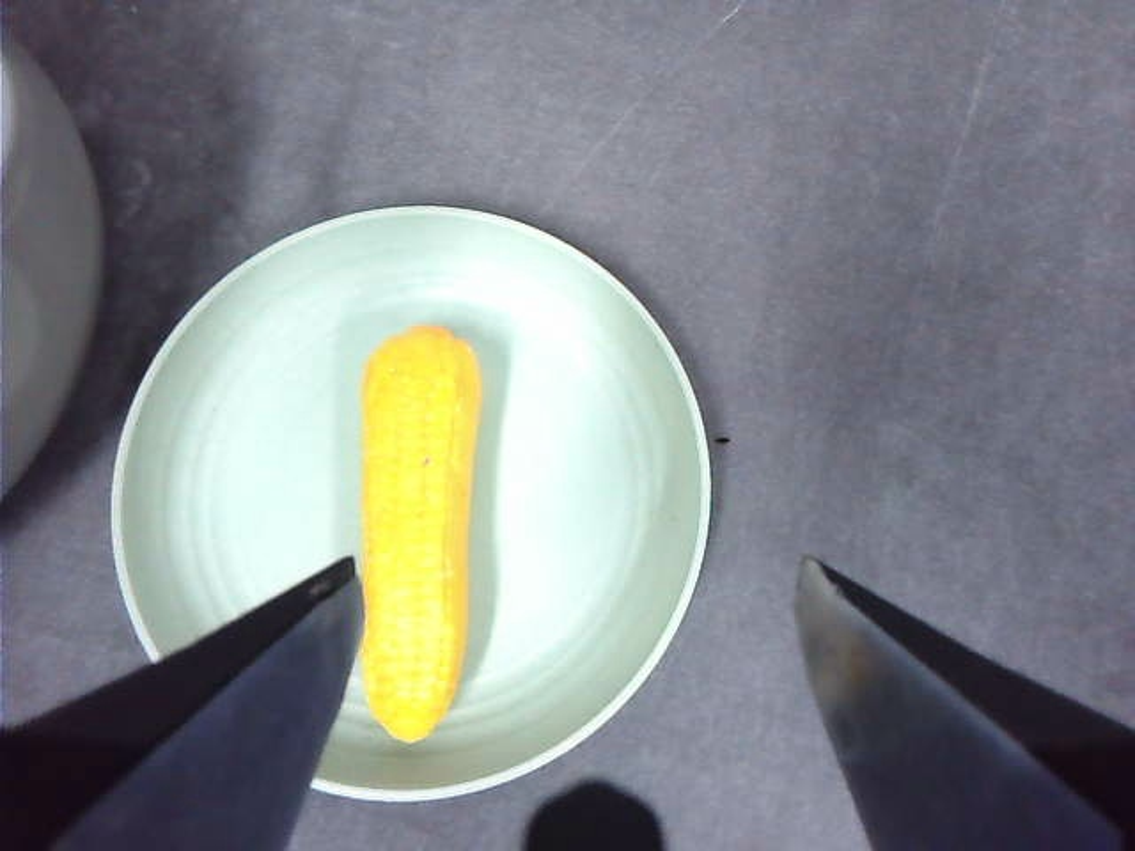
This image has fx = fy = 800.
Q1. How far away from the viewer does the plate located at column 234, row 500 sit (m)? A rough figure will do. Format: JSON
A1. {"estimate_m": 0.29}

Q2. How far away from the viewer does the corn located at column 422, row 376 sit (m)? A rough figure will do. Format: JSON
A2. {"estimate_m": 0.26}

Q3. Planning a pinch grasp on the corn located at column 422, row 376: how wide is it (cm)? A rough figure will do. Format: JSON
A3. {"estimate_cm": 3}

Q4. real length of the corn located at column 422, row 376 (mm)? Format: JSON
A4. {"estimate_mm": 133}

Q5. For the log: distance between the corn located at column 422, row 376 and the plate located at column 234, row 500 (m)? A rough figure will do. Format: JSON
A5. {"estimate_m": 0.09}

